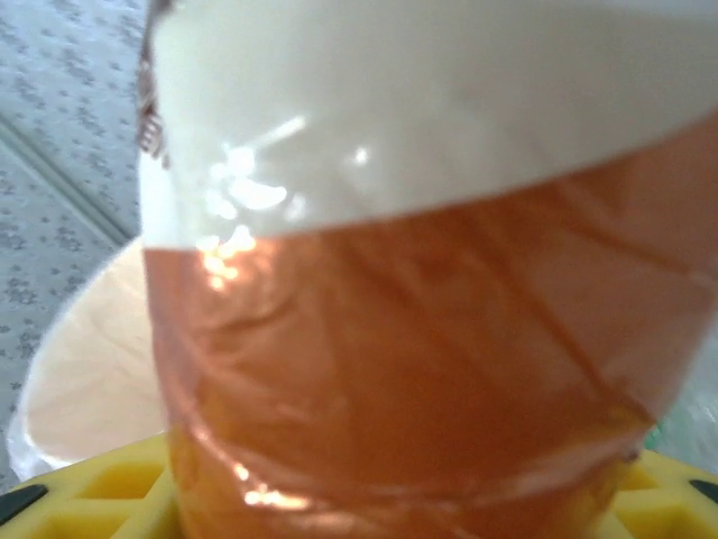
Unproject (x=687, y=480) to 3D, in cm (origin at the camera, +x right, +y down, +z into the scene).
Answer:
(4.7, 3.0, 6.2)

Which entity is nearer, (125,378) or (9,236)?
(125,378)

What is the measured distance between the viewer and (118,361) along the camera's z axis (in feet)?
1.334

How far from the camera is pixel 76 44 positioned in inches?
21.70

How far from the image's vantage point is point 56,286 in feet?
2.369

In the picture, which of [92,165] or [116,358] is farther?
[92,165]

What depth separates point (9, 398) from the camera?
648 millimetres

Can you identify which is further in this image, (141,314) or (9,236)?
(9,236)

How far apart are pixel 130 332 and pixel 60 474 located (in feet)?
1.305

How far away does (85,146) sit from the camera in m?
0.686

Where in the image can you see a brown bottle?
(393,371)

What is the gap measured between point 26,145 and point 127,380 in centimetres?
51.6

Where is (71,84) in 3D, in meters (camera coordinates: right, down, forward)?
(-0.400, -0.256, 0.600)

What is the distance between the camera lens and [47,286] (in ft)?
2.329

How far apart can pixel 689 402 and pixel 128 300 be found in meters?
0.537

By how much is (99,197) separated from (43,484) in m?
0.836

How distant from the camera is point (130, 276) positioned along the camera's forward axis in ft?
1.394

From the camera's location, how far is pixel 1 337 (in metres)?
0.647
